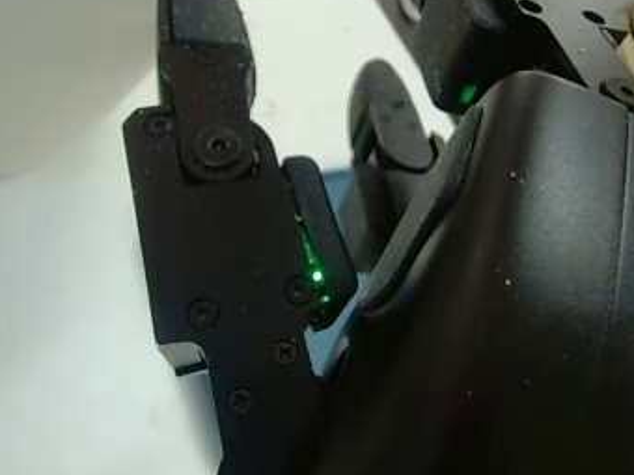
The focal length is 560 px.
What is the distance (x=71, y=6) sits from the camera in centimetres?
16.3

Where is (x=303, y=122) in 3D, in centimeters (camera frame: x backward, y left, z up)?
(-43.6, 1.1, 9.1)

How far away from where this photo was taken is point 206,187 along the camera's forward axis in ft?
0.268

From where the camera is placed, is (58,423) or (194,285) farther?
(58,423)

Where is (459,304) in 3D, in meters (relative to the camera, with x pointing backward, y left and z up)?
(-0.061, -0.015, -0.007)

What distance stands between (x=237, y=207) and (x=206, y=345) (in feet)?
0.065

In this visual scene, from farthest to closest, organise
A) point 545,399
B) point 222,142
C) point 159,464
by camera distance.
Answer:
point 159,464 → point 222,142 → point 545,399

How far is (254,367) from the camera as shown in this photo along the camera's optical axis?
73 millimetres

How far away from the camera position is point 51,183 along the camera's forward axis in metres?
0.264

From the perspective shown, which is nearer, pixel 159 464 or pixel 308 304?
pixel 308 304

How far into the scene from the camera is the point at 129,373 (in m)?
0.263

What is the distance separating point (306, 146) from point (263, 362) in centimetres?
36.5

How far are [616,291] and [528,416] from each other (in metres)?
0.019

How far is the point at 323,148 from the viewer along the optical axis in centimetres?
44.5

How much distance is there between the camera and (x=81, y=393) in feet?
0.803

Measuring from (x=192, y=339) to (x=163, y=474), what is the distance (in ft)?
0.702

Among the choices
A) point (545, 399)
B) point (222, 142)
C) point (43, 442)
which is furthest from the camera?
point (43, 442)

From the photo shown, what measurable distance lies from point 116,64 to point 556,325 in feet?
0.555

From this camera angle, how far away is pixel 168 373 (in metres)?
0.277

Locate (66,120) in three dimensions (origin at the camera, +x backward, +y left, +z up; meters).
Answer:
(-0.209, 0.093, 0.044)

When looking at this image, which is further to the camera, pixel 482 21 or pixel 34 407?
pixel 34 407

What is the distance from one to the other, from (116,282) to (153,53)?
126 millimetres

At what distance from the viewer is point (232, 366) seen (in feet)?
0.239
